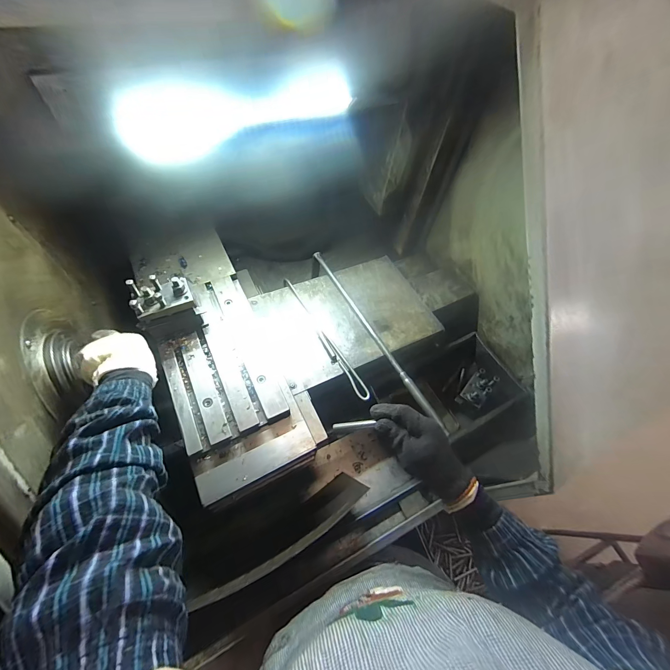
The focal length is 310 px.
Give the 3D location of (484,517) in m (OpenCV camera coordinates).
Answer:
(0.190, 0.233, 0.393)

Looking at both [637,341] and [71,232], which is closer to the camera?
[71,232]

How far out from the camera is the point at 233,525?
701 millimetres

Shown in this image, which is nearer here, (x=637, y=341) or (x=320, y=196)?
(x=320, y=196)

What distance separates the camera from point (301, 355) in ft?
2.310

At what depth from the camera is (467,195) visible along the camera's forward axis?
860mm

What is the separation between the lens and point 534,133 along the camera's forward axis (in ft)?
0.875

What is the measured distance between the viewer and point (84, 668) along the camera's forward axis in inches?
6.58

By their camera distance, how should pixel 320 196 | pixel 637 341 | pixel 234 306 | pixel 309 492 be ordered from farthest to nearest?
pixel 637 341 > pixel 320 196 > pixel 309 492 > pixel 234 306

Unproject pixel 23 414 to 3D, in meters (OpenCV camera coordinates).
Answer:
(-0.366, 0.094, 0.363)

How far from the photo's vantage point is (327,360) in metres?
0.714

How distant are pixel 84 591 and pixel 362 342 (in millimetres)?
624

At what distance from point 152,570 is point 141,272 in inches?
25.93

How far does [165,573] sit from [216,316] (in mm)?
509

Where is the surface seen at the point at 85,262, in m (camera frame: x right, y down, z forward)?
(-0.543, -0.159, 0.673)

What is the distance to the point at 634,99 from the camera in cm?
30.5

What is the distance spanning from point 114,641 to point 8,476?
199mm

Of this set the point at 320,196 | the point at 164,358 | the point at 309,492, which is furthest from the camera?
the point at 320,196

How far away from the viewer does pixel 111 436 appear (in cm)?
29.3

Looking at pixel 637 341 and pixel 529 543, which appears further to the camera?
pixel 637 341

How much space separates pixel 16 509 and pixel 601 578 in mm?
1661

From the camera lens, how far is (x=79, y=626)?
0.580ft

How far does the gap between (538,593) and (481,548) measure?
0.218 feet
